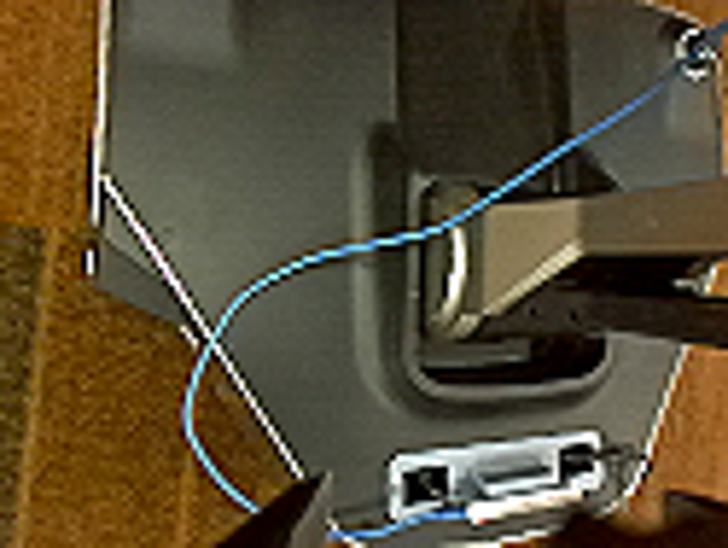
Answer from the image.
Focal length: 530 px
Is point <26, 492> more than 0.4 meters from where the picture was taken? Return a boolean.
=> true
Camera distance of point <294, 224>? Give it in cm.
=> 41.4 centimeters
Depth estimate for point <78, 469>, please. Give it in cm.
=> 66.8 centimeters
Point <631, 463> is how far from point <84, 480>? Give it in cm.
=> 62.6 centimeters
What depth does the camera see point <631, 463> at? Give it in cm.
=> 49.5 centimeters
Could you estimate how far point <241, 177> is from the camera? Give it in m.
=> 0.408 meters
